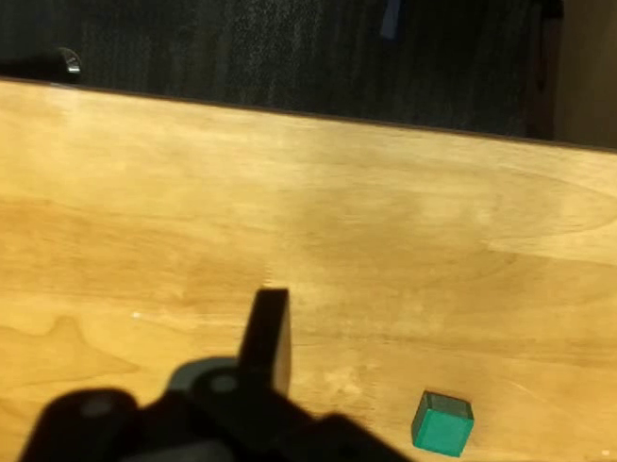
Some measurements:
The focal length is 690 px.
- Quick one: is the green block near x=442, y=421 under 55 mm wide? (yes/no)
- Yes.
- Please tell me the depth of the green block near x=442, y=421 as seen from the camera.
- 477 mm.
